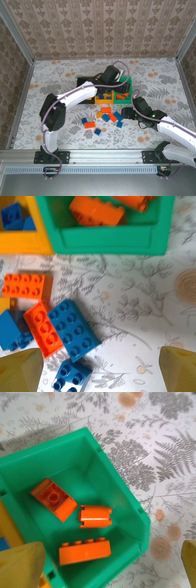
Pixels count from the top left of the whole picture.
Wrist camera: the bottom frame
Sideways distance, fingertips to the green bin at (118,494)?
-> Right by 0.9 centimetres
Along the approach direction, how far is the green bin at (118,494) past the fingertips?
A: 10.6 centimetres B: 6.8 centimetres C: 16.5 centimetres
-> A
